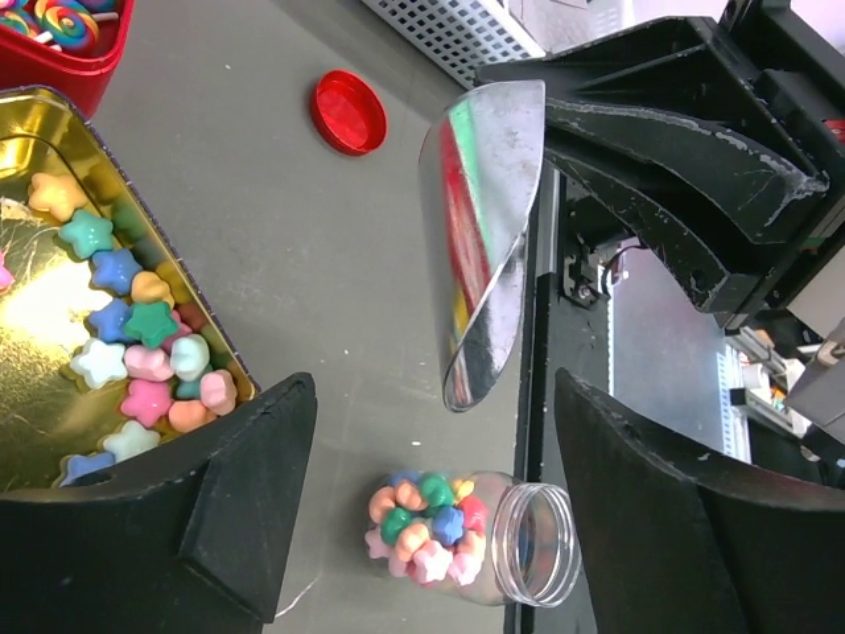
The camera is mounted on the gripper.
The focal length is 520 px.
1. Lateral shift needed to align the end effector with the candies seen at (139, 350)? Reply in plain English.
I'd say 0.143 metres to the left.
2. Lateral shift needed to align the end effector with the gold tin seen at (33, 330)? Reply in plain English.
I'd say 0.184 metres to the left.
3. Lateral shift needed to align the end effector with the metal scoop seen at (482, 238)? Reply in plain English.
I'd say 0.012 metres to the right.
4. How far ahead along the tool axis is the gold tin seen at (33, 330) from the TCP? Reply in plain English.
Approx. 0.064 metres.
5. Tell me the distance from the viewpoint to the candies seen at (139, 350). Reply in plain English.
It's roughly 0.250 metres from the lens.
